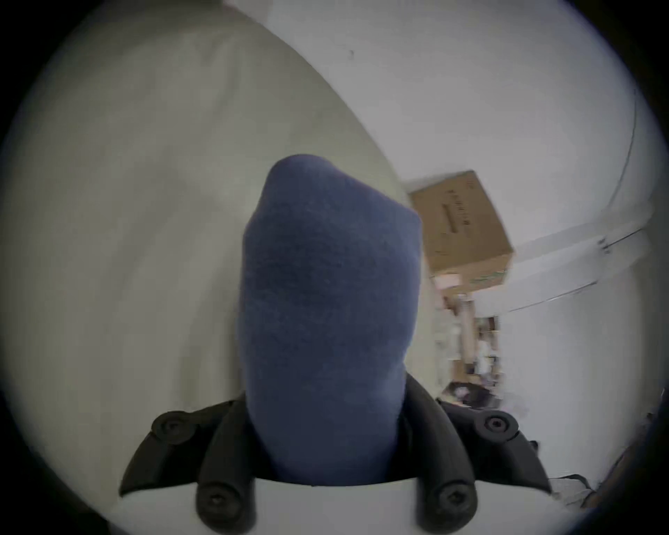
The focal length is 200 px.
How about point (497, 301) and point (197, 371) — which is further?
point (497, 301)

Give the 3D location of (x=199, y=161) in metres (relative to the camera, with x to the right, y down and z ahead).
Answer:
(-0.135, -0.107, 0.148)

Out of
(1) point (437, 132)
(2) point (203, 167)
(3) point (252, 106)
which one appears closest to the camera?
(2) point (203, 167)

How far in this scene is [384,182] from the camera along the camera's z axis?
0.696 meters

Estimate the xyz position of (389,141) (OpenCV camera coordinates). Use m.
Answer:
(0.288, -0.674, 0.886)

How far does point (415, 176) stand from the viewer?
1092 mm

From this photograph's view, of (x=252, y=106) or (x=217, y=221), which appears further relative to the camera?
(x=252, y=106)

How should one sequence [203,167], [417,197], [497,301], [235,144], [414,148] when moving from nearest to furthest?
[203,167]
[235,144]
[414,148]
[417,197]
[497,301]

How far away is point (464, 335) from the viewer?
1.221 meters

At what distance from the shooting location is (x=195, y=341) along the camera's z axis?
0.393 ft

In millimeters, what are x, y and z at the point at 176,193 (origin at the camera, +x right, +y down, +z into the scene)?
(-136, -64, 127)

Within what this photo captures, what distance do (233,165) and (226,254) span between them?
0.106 meters

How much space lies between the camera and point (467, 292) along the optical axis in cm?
119.8

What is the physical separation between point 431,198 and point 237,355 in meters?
1.331

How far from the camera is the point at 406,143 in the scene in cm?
88.7

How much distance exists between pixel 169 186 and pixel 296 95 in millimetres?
401

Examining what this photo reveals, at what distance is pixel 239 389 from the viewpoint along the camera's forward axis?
5.26 inches

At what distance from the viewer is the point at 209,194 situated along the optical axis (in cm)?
15.5

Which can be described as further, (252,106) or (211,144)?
(252,106)

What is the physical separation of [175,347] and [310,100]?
57.7 centimetres

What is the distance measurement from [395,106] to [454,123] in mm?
334

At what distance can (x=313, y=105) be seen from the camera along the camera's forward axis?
399 millimetres

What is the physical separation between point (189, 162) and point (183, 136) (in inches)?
1.42
